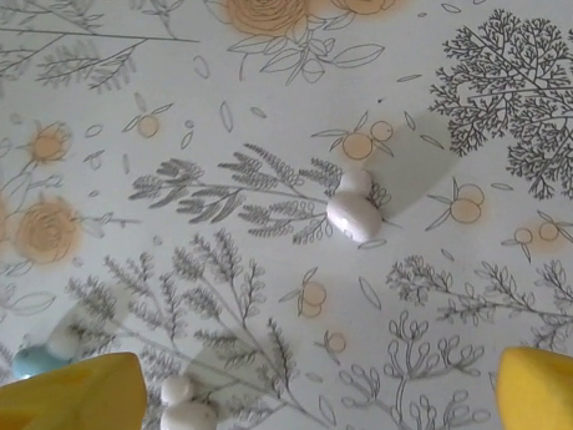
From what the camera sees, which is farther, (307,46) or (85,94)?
(85,94)

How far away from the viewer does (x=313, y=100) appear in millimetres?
194

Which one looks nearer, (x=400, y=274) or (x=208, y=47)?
(x=400, y=274)

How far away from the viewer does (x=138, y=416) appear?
0.315 ft

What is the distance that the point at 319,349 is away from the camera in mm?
190

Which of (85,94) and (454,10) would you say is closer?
(454,10)

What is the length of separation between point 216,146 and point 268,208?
3.4 centimetres

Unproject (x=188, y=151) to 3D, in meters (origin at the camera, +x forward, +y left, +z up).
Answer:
(0.205, 0.041, 0.027)

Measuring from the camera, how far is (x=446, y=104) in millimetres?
183

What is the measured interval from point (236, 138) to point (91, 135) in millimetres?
66

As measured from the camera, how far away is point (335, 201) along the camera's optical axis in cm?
18.2

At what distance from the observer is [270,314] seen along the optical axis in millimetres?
195

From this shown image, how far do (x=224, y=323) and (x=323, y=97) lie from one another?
0.324 feet

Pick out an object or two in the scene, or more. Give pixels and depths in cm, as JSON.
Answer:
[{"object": "white earbud", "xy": [353, 212], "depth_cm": 17.8}, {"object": "pale blue earbud", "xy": [37, 360], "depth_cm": 20.2}]

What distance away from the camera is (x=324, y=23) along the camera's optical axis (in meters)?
0.20

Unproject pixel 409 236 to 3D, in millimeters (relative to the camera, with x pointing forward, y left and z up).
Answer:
(184, -47, -8)

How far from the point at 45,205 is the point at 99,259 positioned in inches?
1.41

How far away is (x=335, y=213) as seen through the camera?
18.1 cm
